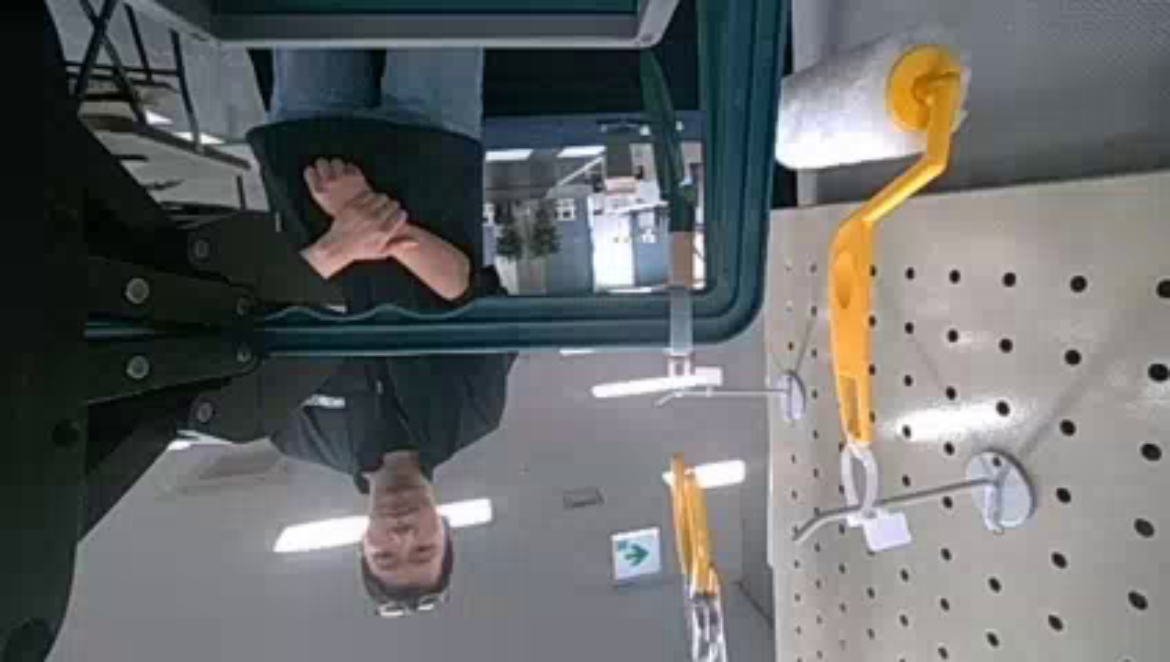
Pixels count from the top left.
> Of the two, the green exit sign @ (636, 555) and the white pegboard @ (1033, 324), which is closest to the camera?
white pegboard
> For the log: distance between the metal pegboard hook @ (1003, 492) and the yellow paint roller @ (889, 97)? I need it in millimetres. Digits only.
185
